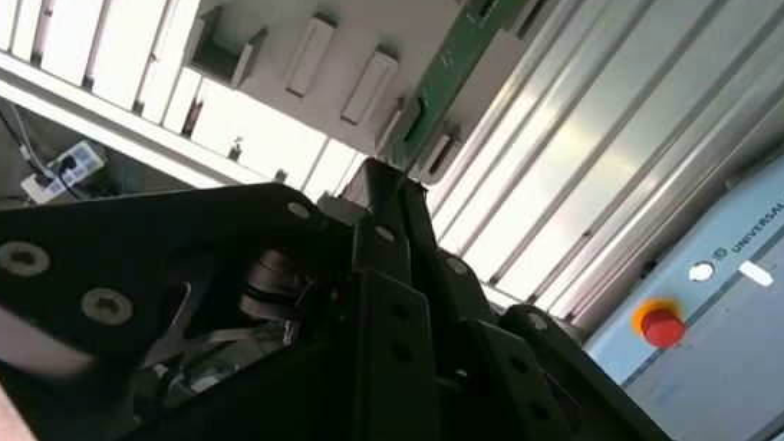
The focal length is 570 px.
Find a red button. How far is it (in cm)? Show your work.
Location: (662, 328)
Opposite edges: (647, 313), (677, 342)
Size in pixels = √((677 − 647)² + (342 − 313)²) = 42 px
Real size ≈ 3.0 cm
Depth = focal length × real size / size in pixels = 570 × 3.0 / 42 = 40.7 cm
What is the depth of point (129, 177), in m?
1.40
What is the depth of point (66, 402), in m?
0.07
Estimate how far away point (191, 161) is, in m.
0.45
